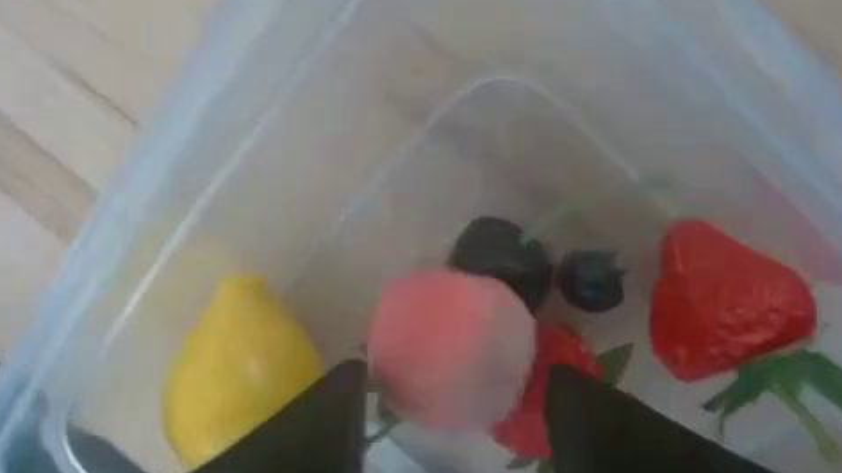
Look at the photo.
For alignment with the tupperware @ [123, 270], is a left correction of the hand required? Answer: Yes
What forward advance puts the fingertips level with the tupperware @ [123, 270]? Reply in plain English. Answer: Looks like 76 mm.
